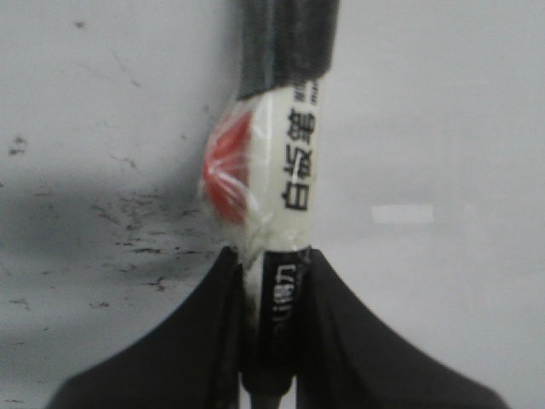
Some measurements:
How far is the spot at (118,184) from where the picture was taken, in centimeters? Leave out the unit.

13

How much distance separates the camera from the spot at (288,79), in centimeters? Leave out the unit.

9

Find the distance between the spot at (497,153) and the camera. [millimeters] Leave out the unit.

130

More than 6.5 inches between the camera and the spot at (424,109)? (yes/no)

No.

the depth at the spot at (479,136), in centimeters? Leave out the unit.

13

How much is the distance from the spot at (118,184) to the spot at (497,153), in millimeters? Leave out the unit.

116

